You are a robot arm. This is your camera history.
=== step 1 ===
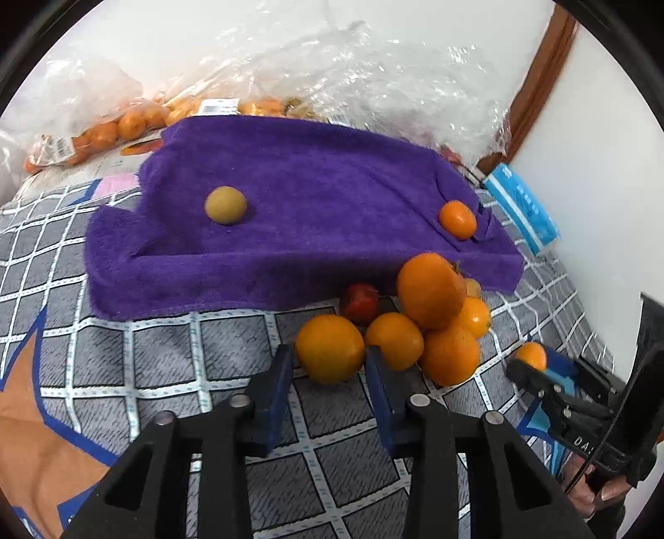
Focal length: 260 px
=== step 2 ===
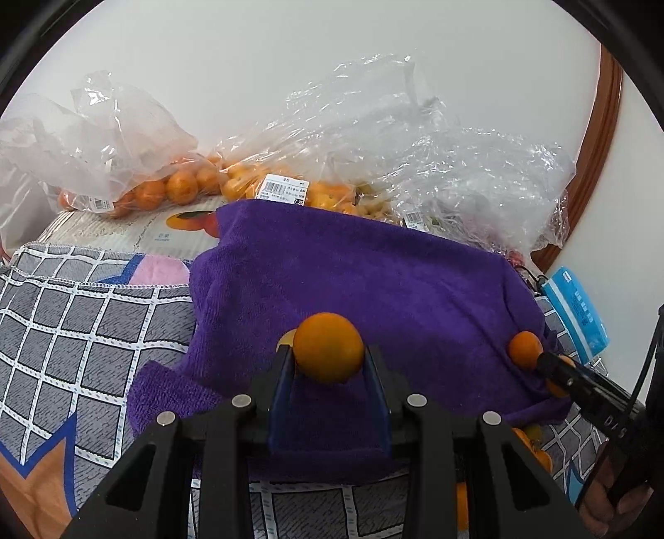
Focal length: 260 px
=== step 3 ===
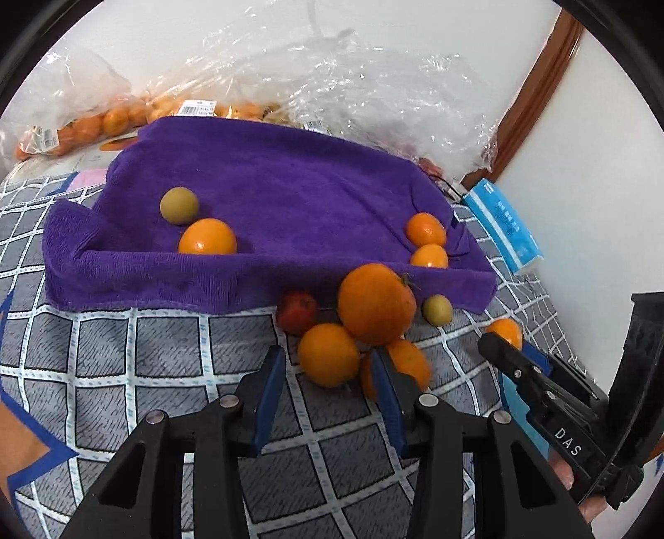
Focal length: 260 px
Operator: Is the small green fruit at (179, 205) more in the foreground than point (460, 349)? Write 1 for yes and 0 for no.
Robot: 1
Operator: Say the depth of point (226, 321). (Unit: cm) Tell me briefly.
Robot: Point (226, 321) sits 13.3 cm from the camera.
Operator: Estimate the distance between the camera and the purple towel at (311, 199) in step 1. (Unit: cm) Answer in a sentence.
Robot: The purple towel at (311, 199) in step 1 is at a depth of 20.6 cm.
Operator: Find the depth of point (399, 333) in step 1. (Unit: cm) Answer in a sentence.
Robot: Seen from the camera, point (399, 333) in step 1 lies at a depth of 12.8 cm.
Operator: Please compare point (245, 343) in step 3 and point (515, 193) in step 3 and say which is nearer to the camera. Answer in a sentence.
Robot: Between point (515, 193) in step 3 and point (245, 343) in step 3, the nearer to the camera turns out to be point (245, 343) in step 3.
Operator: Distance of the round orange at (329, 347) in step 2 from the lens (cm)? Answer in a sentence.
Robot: The round orange at (329, 347) in step 2 is at a depth of 10.7 cm.
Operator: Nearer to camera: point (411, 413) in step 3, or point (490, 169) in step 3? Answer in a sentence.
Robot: In the depth comparison of point (411, 413) in step 3 and point (490, 169) in step 3, the closer one is point (411, 413) in step 3.
